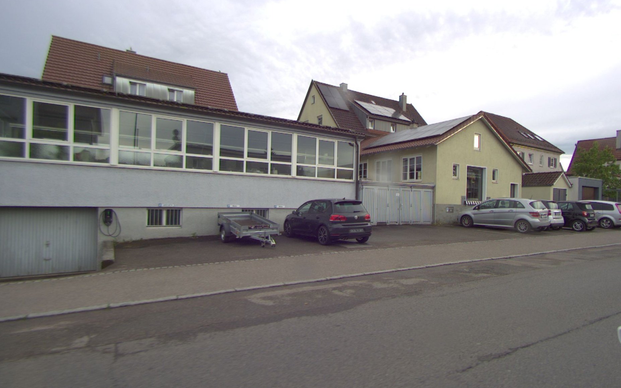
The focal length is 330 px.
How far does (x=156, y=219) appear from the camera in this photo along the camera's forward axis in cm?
1193

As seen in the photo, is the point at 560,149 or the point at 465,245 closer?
the point at 465,245

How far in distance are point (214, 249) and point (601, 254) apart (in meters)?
11.6

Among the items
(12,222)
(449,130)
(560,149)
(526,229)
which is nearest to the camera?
(12,222)

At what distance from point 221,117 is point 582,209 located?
18.6 m

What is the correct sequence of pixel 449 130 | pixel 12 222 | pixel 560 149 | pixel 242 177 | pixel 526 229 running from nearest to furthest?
pixel 12 222
pixel 242 177
pixel 526 229
pixel 449 130
pixel 560 149

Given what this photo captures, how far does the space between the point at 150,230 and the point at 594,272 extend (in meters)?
12.8

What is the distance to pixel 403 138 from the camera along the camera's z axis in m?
21.1

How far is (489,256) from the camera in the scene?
9.30 metres

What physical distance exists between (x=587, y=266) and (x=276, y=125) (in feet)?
36.5

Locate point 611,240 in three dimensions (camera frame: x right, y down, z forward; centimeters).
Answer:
(1257, 185, 1368)

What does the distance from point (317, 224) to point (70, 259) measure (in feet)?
26.7

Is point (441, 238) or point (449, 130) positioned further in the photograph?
point (449, 130)

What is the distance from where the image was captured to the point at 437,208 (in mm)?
18731

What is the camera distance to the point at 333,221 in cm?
1033

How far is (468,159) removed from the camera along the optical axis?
20166mm

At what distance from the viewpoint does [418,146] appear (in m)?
19.6

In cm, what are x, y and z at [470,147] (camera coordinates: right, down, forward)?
(988, -273, 2031)

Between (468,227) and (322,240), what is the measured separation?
9251mm

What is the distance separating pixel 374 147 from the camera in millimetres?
22667

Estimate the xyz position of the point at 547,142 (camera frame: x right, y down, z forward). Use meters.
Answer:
(30.03, -6.26, 41.59)

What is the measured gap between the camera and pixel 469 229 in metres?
15.1

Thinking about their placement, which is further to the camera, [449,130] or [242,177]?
[449,130]
